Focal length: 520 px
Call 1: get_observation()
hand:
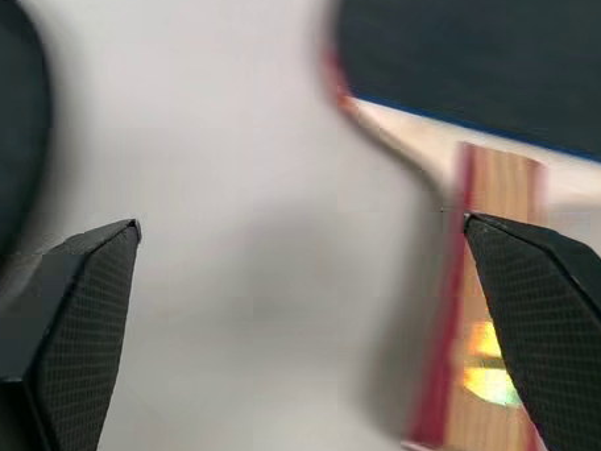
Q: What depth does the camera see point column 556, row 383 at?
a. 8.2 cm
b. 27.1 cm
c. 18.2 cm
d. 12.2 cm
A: a.
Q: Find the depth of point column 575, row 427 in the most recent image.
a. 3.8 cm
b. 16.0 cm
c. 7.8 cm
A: c.
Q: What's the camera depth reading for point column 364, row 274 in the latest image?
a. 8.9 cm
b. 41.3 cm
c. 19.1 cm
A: c.
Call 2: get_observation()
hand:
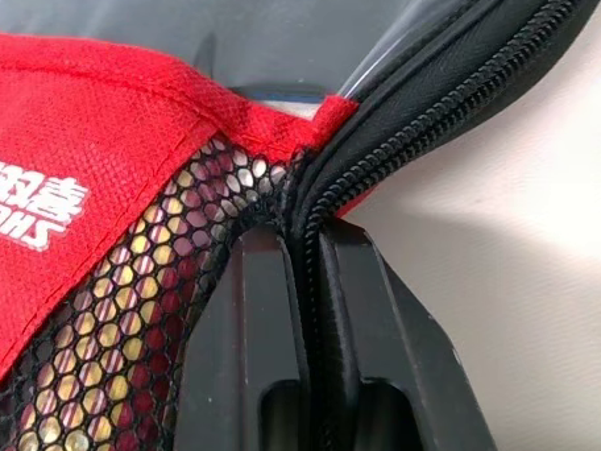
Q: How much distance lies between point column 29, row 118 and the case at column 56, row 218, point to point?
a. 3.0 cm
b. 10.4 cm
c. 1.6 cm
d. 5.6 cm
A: a.
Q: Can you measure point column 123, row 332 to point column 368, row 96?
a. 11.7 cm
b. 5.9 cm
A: b.
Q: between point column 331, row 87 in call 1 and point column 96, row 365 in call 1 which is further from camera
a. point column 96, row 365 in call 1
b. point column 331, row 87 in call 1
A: b.
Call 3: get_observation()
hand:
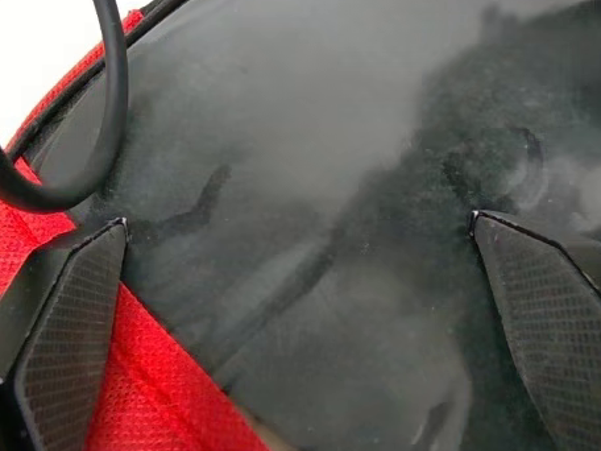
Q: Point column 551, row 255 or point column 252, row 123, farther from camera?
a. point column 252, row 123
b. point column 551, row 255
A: a.
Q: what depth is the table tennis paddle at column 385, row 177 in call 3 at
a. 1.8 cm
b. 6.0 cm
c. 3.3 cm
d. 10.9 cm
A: d.
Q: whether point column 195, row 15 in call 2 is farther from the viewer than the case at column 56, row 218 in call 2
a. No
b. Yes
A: b.
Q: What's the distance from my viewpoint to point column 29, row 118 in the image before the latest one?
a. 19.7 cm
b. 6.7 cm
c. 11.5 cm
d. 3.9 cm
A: c.
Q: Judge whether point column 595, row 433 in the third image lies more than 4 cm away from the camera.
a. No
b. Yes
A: b.
